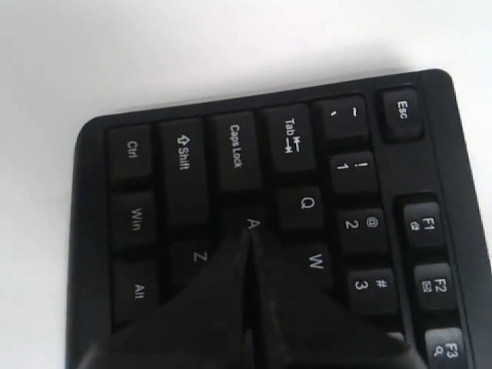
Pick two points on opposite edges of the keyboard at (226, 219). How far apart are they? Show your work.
Actual size ≈ 13.7 cm
Edges: (71, 219), (480, 219)
Size in pixels = 480 - 71 = 409 px
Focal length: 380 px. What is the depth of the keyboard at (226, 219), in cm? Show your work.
Depth = focal length · actual size / size in pixels = 380 · 13.7 / 409 = 12.7 cm
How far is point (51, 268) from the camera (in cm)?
14.4
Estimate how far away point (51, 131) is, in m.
0.153
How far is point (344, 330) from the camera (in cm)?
6.1
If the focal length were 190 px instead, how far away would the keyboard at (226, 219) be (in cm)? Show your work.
Depth = focal length · actual size / size in pixels = 190 · 13.7 / 409 = 6.4 cm
